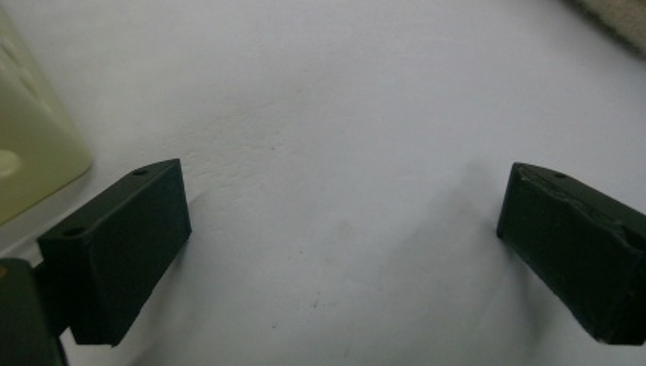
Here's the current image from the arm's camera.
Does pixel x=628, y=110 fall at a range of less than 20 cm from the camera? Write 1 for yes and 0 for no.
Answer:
1
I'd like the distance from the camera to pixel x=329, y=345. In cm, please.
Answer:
Around 8.5 cm
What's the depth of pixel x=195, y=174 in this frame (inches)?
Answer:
Around 4.1 in
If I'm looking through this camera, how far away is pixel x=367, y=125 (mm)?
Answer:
Around 113 mm
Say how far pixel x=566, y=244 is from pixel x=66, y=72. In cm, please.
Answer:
Around 16.2 cm
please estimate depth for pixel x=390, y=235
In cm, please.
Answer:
Around 9.7 cm
